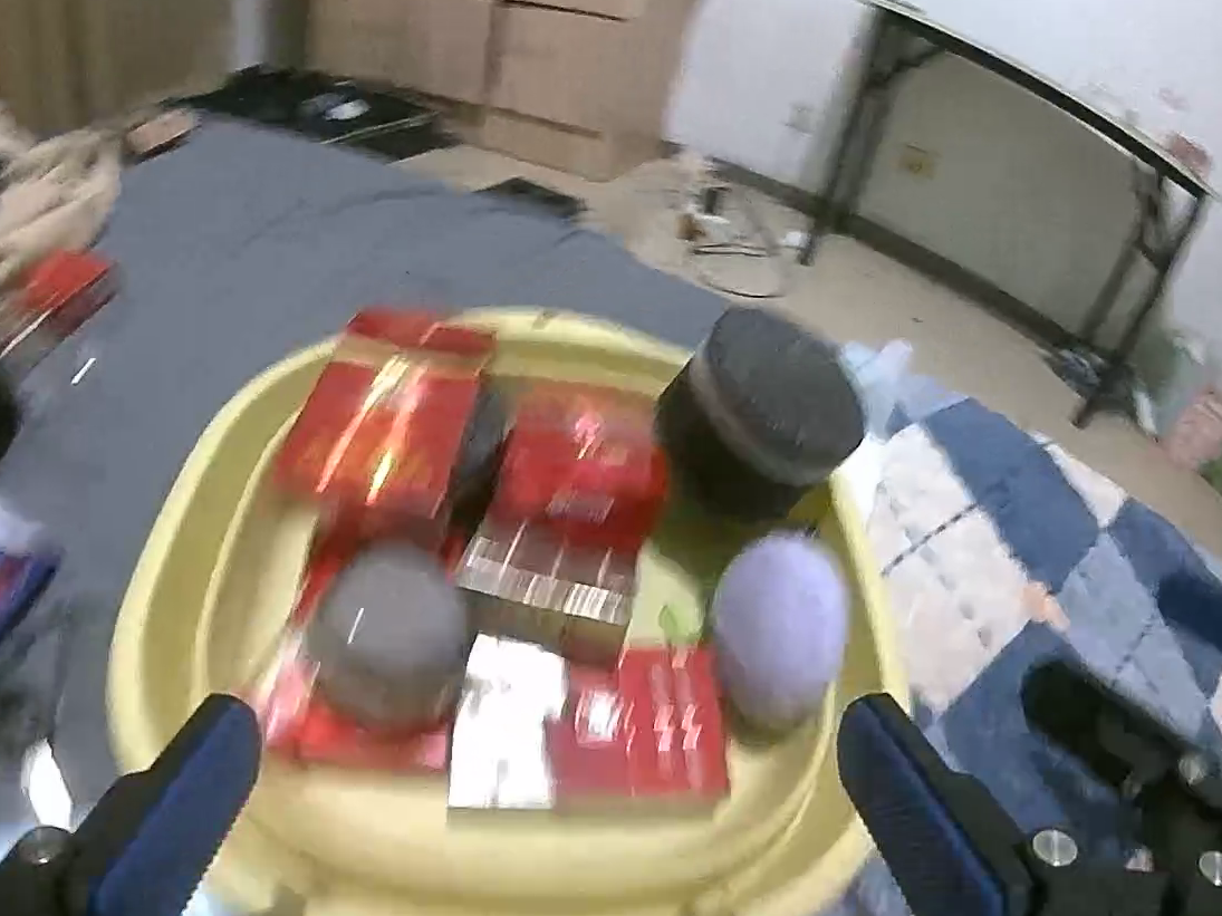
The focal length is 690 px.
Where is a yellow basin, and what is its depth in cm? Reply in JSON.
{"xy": [487, 886], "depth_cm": 16.3}
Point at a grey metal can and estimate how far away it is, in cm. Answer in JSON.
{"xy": [386, 652], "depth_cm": 17.1}
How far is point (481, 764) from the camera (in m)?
0.191
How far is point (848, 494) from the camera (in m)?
0.259
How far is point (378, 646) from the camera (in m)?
0.171
